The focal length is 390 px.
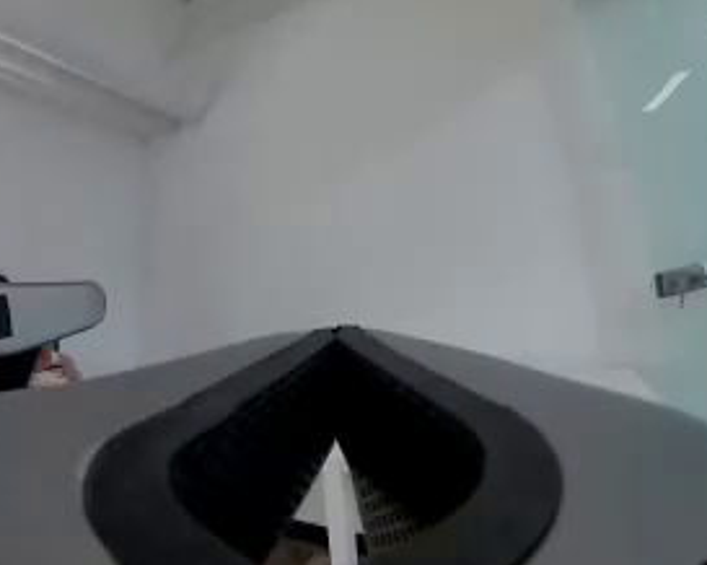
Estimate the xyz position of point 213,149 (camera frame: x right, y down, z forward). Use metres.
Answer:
(-0.711, -0.639, 1.815)

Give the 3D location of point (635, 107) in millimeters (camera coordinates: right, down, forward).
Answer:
(954, -503, 1053)

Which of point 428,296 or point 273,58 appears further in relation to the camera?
point 273,58

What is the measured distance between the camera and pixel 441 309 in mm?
1434

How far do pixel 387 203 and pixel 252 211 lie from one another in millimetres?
637

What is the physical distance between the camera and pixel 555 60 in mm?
1191

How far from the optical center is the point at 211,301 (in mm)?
1835

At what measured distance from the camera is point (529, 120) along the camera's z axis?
4.117ft

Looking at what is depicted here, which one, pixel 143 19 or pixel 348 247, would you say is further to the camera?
pixel 143 19

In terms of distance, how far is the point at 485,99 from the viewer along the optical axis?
4.289 feet

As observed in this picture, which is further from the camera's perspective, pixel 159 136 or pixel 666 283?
pixel 159 136

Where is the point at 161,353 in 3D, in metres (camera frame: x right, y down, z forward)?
(-0.969, 0.409, 1.984)

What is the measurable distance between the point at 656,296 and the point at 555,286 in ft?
1.111

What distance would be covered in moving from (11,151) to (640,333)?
8.542 feet

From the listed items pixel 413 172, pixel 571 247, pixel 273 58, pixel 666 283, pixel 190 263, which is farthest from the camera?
pixel 190 263

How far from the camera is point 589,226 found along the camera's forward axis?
122.1 cm

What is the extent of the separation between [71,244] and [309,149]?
128.0 centimetres

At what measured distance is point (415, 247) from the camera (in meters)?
1.455

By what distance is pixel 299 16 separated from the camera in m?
1.591

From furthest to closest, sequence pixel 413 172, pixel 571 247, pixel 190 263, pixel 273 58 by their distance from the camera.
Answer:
1. pixel 190 263
2. pixel 273 58
3. pixel 413 172
4. pixel 571 247

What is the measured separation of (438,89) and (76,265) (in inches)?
74.28

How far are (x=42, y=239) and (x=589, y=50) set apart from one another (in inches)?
97.40

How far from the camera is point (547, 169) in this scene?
49.29 inches
